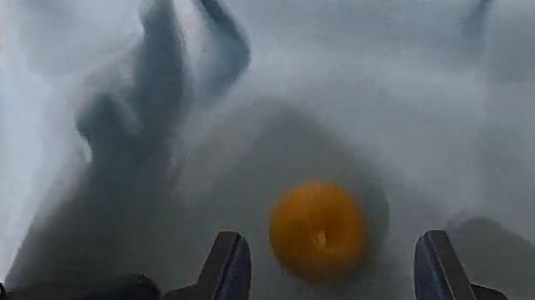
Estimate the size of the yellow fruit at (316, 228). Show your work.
Real span ≈ 2.7 cm
Edges: (310, 182), (325, 284)
Span in the image = √((325 − 310)² + (284 − 182)²) = 103 px
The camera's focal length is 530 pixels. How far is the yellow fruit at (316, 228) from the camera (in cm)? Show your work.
Distance = focal length × real span ÷ span in the image = 530 × 2.7 ÷ 103 = 13.9 cm
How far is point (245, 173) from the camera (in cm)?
16.8
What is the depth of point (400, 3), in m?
0.153
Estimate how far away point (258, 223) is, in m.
0.159
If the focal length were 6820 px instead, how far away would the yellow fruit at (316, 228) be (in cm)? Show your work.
Distance = focal length × real span ÷ span in the image = 6820 × 2.7 ÷ 103 = 178.8 cm
